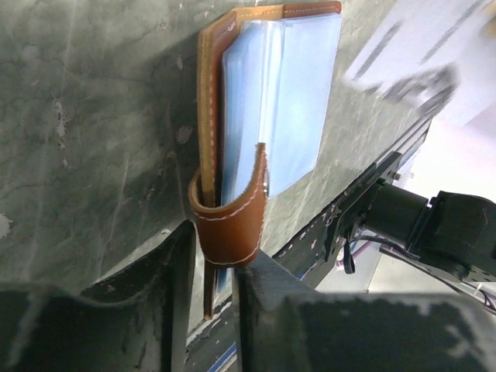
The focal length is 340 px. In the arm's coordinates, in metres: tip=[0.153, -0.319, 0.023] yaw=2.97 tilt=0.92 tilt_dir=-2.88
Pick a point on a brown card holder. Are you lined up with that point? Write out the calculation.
Brown card holder: at (230, 224)
Spot straight below the gripper: (183, 211)
Error right in the image ~ -0.029 m (measured parallel to the ground, though from here the point appears right of the landing spot)
Error up in the image ~ 0.035 m (measured parallel to the ground, though from here the point appears below the landing spot)
Image right, in the arm's axes = (cos(yaw), sin(yaw)) = (cos(2.97), sin(2.97)) = (-0.985, 0.171)
Image up, in the arm's axes = (-sin(yaw), cos(yaw)) = (-0.171, -0.985)
Move = error right * image right + error up * image up = -0.029 * (-0.985, 0.171) + 0.035 * (-0.171, -0.985) = (0.023, -0.039) m
New position = tip + move = (0.153, -0.319) + (0.023, -0.039) = (0.176, -0.358) m
Length of the move = sqrt(0.023**2 + (-0.039)**2) = 0.045 m
Lined up (within 0.02 m)? 0.045 >= 0.02, so no
